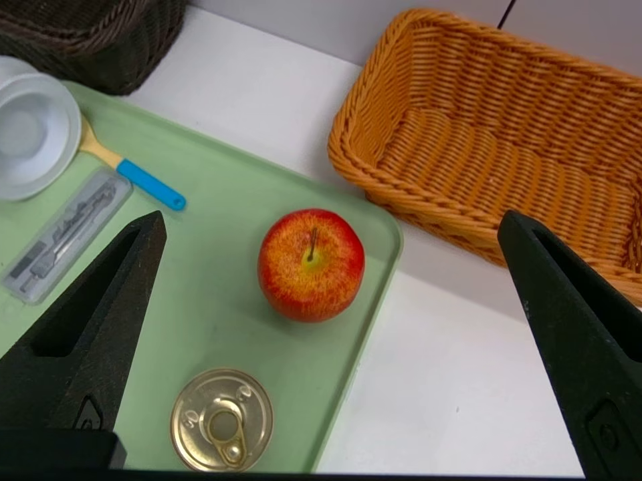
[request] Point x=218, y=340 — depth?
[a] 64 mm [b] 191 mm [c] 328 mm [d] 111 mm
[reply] c
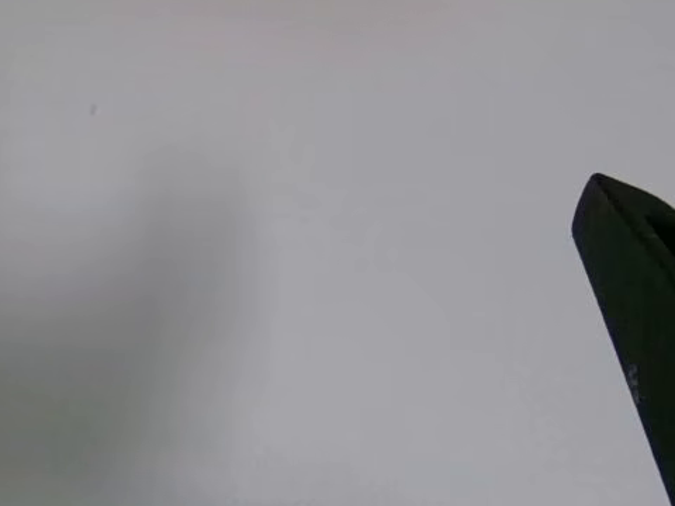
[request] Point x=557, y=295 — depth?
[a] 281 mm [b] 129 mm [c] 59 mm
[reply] a
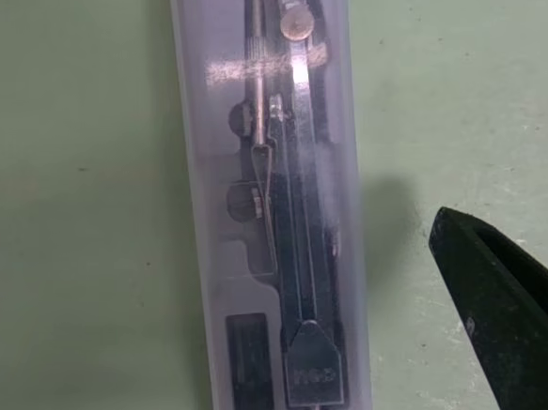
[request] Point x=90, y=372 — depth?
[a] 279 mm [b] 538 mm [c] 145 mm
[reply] c
